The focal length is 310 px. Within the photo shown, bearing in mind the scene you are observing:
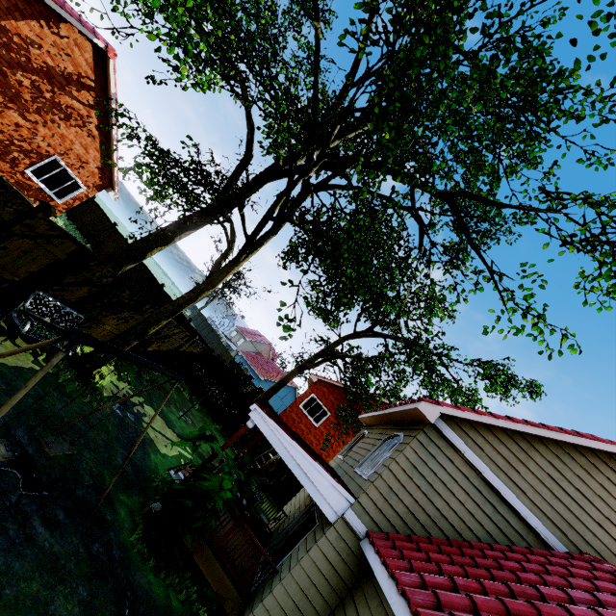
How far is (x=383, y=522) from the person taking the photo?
6871 mm

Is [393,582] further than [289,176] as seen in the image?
No

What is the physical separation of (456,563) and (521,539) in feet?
8.26

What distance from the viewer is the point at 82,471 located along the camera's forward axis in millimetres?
5891

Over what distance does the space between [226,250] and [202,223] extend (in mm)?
4892

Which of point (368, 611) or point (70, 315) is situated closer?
point (368, 611)

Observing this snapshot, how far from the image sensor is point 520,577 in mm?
5047

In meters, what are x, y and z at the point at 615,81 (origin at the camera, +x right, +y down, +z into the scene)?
(10.61, -7.82, 10.62)

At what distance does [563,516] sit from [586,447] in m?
1.72

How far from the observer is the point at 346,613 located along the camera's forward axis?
19.3ft

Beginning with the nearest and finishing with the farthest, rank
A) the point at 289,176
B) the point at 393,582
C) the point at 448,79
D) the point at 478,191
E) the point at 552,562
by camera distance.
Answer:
1. the point at 448,79
2. the point at 393,582
3. the point at 552,562
4. the point at 289,176
5. the point at 478,191

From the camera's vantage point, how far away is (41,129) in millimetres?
12133

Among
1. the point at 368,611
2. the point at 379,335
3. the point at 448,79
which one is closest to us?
the point at 448,79

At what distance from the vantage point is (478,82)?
4117mm

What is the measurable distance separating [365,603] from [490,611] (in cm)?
264

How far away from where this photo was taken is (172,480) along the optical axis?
683cm

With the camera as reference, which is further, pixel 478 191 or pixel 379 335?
pixel 379 335

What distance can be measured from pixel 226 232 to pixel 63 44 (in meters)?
8.98

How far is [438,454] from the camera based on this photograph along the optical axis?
738cm

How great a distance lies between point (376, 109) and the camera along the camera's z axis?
5363 mm

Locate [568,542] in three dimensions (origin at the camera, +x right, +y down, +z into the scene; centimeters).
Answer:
(574, 516, 679)

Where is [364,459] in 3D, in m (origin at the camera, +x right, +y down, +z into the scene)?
(1.74, 4.68, 9.50)

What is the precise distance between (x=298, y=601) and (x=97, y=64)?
59.6 feet
